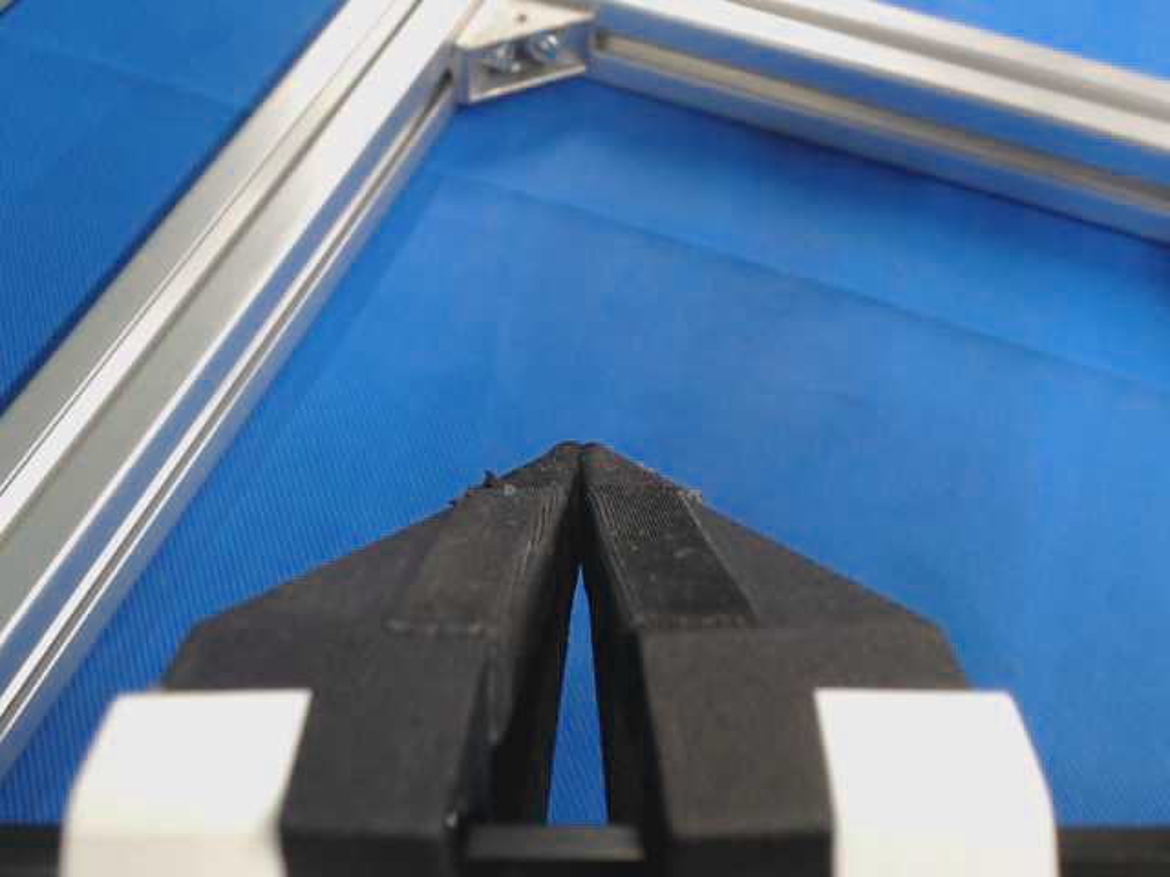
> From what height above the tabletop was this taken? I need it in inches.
8.3in.
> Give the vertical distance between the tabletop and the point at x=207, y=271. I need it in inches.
0.9in.
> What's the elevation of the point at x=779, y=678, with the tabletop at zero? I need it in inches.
6.1in.
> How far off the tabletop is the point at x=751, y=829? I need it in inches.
6.3in.
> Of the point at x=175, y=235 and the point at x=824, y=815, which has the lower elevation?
The point at x=175, y=235.
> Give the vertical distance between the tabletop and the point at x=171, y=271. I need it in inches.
1.1in.
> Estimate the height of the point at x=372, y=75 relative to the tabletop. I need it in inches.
1.0in.
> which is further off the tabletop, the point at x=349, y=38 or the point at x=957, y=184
The point at x=349, y=38.
